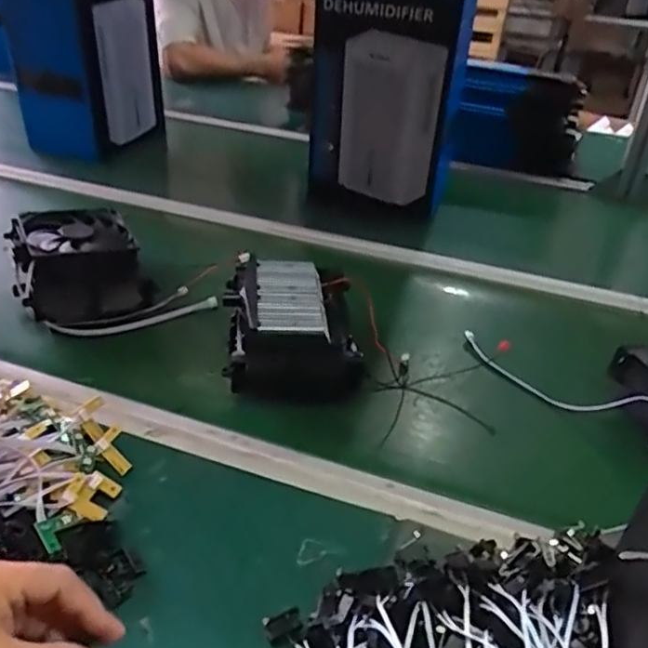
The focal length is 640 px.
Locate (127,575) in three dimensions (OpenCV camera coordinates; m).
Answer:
(-0.147, 0.188, 0.478)

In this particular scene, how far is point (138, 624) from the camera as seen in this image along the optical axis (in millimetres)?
453

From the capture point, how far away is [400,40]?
3.103ft

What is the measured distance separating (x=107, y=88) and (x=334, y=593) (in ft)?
3.474

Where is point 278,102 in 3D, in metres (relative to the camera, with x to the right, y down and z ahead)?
(-0.149, -0.725, 2.084)

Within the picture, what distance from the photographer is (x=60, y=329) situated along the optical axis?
74.8 cm

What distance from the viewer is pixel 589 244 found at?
1256 millimetres

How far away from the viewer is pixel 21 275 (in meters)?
0.745

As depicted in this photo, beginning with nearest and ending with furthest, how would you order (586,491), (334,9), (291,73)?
(586,491) < (334,9) < (291,73)

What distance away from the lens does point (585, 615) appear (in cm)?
40.5

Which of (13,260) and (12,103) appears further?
(12,103)

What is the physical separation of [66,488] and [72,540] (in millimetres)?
49

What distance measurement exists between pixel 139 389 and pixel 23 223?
268 mm

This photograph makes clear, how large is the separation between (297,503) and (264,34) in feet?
6.788

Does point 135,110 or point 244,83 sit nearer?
point 135,110

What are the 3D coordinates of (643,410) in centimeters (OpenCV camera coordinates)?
(32.3, 8.7, 64.1)

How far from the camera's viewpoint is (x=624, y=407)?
651 mm

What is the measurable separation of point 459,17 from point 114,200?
0.610m

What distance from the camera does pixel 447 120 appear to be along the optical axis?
1006 millimetres

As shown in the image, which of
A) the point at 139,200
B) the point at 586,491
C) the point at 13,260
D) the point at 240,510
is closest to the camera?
the point at 240,510

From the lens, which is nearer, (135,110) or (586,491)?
(586,491)

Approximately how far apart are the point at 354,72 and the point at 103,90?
1.637ft

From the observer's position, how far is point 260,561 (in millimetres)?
494
